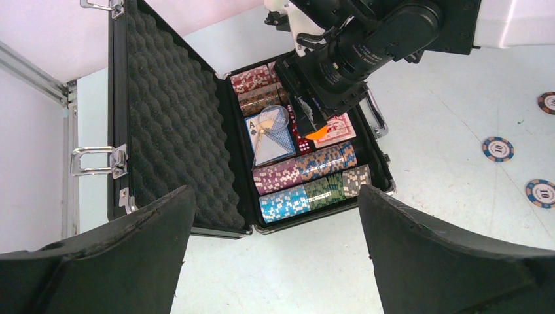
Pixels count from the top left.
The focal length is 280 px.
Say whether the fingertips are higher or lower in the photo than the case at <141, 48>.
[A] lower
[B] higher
[A] lower
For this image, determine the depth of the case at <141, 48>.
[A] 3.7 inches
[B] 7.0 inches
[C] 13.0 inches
[C] 13.0 inches
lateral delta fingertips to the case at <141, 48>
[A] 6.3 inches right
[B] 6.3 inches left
[B] 6.3 inches left
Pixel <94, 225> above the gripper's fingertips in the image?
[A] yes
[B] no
[B] no
